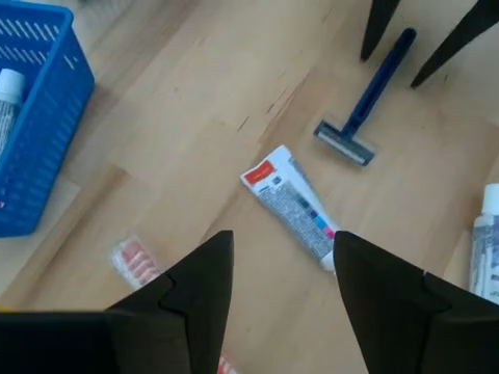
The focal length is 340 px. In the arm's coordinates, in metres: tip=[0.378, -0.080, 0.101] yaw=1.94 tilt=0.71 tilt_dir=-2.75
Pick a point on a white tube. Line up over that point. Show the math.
White tube: at (277, 181)
Where the gripper would land: (275, 281)
Gap right in the picture ≈ 0.002 m
Gap up in the picture ≈ 0.061 m
Picture right, in the arm's axes = (cos(yaw), sin(yaw)) = (cos(1.94), sin(1.94)) = (-0.361, 0.933)
Picture up, in the arm's axes = (-sin(yaw), cos(yaw)) = (-0.933, -0.361)
Move = gap right × picture right + gap up × picture up = 0.002 × (-0.361, 0.933) + 0.061 × (-0.933, -0.361) = (-0.058, -0.020) m
New position = tip + move = (0.378, -0.080) + (-0.058, -0.020) = (0.320, -0.100) m
Length of the move = √((-0.058)² + (-0.020)²) = 0.061 m
Lined up before the move (within 0.02 m)? 0.061 ≥ 0.02, so no
